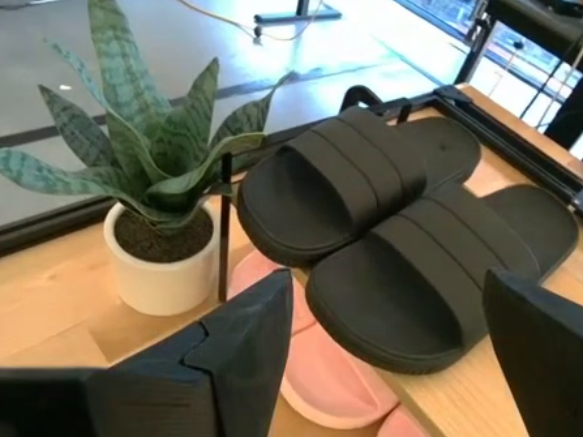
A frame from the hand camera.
<question>Tell me how far into the scene the spot at (395, 218) sits, measured from the camera. Tell me briefly.</question>
<answer>I'd estimate 0.267 m.</answer>
<question>Tell me how far into the scene the spot at (424, 214) sits, measured from the camera. Tell me briefly.</question>
<answer>I'd estimate 0.264 m.</answer>
<question>Tell me how far into the scene the spot at (394, 305) sits, measured from the camera. Tell me briefly.</question>
<answer>I'd estimate 0.248 m.</answer>
<question>Tell me how far into the scene the spot at (468, 166) sits, measured from the camera. Tell me briefly.</question>
<answer>I'd estimate 0.352 m.</answer>
<question>Tell me how far into the scene the spot at (579, 88) sits, measured from the camera. Tell me briefly.</question>
<answer>I'd estimate 0.908 m.</answer>
<question>Tell me how far into the scene the spot at (532, 9) sits, measured from the camera. Tell me briefly.</question>
<answer>I'd estimate 0.950 m.</answer>
<question>What distance separates the spot at (395, 218) from the spot at (556, 211)? Tell me briefly.</question>
<answer>Around 0.154 m.</answer>
